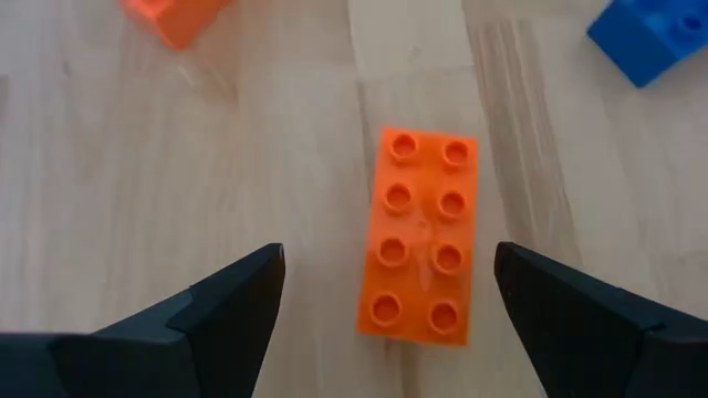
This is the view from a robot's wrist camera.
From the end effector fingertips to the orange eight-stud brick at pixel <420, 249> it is 1 centimeter.
